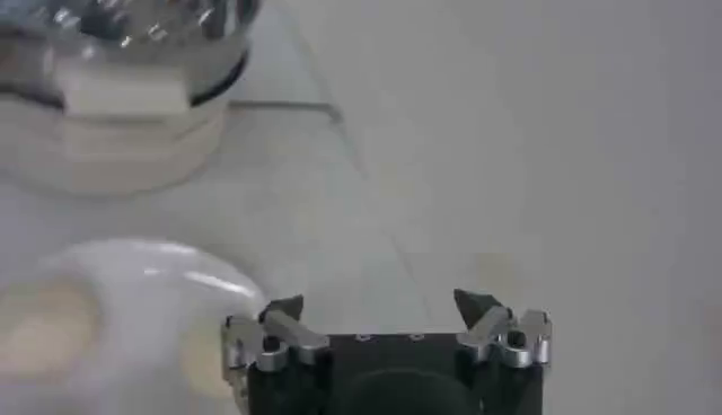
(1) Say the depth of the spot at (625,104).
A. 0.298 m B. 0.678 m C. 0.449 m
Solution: C.
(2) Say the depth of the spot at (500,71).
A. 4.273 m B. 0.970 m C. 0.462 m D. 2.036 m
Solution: C.
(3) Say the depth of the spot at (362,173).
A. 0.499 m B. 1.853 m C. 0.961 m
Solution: A.
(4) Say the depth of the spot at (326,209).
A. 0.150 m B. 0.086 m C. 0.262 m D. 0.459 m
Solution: D.
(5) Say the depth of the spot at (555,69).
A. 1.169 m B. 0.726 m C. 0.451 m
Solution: C.
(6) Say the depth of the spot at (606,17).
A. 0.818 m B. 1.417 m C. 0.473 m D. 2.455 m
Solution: C.
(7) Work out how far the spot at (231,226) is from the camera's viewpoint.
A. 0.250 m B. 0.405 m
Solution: B.
